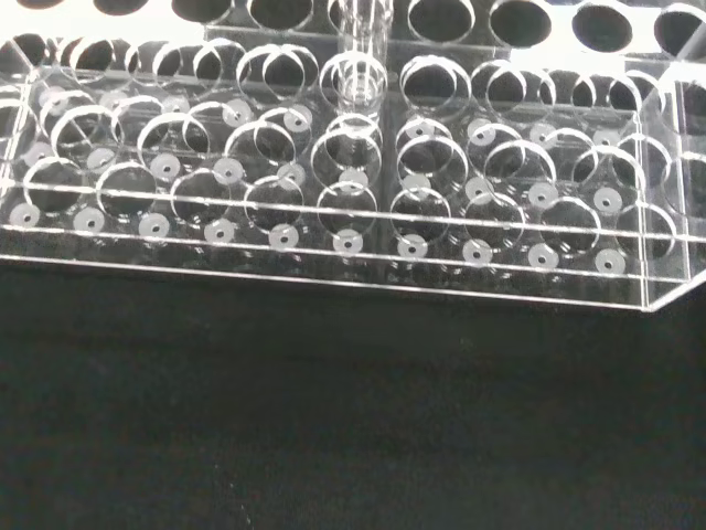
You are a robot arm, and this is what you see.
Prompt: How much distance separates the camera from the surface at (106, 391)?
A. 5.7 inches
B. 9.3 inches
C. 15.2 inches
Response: B

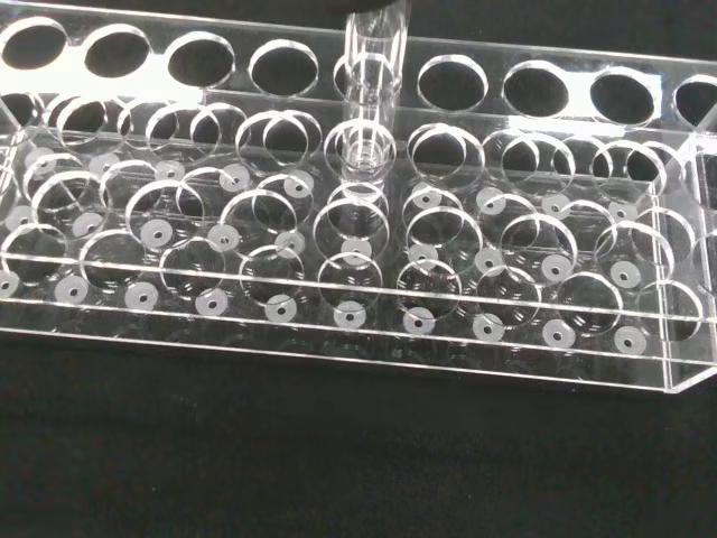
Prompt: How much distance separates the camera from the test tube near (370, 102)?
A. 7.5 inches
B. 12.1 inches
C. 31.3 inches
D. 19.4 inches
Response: A

